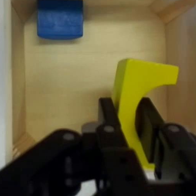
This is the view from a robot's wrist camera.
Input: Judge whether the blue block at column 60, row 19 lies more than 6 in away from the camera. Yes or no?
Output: Yes
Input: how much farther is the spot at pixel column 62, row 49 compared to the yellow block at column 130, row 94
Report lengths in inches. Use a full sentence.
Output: Measured from the camera, the spot at pixel column 62, row 49 sits behind the yellow block at column 130, row 94 by 2.9 in.
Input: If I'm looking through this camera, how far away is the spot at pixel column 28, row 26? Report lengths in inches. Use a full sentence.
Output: The depth of the spot at pixel column 28, row 26 is 9.1 in.
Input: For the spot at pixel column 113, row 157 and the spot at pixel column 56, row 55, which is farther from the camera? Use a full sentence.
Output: Comparing the spot at pixel column 56, row 55 and the spot at pixel column 113, row 157, the more distant object is the spot at pixel column 56, row 55.
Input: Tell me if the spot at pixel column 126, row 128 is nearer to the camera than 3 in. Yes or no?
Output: No
